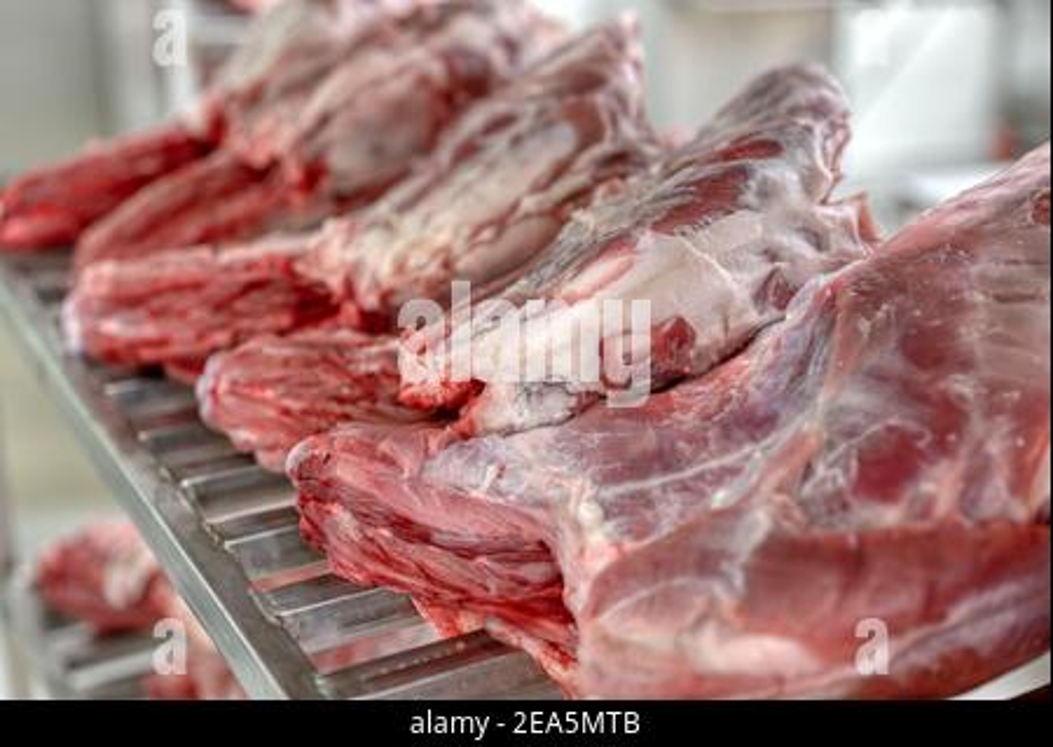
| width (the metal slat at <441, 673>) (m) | 0.04 |
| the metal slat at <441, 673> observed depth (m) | 1.43 |
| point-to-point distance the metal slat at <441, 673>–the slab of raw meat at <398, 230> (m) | 0.55 |
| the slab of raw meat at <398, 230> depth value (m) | 1.87 |
